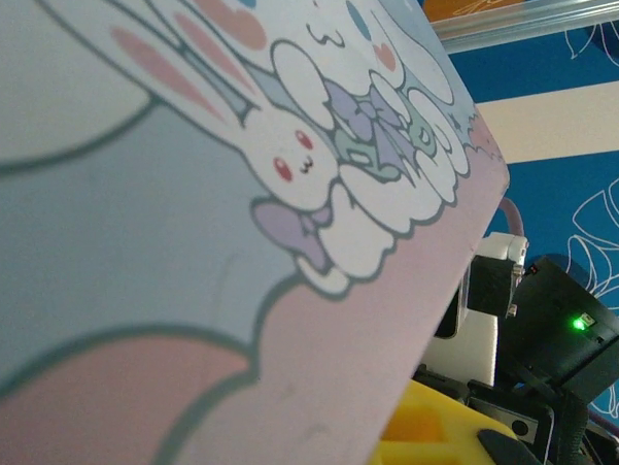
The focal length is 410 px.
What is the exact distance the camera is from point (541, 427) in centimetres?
16.0

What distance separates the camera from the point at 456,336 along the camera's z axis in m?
0.177

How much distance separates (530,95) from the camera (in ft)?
2.164

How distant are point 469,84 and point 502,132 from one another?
103 millimetres

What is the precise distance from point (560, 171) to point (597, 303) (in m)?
0.514

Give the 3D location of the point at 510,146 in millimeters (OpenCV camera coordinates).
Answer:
(331, -141, 659)

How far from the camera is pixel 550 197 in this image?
632mm

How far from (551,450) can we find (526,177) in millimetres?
526

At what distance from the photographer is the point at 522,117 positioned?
659mm

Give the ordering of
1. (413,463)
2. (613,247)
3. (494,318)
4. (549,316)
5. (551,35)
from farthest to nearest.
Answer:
(551,35) → (613,247) → (549,316) → (494,318) → (413,463)

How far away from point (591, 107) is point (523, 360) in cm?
59.4

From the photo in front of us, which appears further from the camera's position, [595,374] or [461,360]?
[595,374]

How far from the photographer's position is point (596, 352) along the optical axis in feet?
0.690

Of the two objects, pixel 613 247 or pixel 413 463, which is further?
pixel 613 247

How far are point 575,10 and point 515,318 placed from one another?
2.127ft

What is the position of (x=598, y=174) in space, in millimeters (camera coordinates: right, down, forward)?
(450, -90, 618)

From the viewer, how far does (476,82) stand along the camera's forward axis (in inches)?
27.01

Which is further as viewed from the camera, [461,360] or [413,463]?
[461,360]

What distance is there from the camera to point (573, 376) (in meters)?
0.216

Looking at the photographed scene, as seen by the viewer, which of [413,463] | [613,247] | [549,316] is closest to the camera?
[413,463]

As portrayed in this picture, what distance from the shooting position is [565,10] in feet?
2.085

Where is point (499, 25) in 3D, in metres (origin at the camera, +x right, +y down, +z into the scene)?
(0.314, -0.343, 0.663)

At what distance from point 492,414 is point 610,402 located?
0.544 m
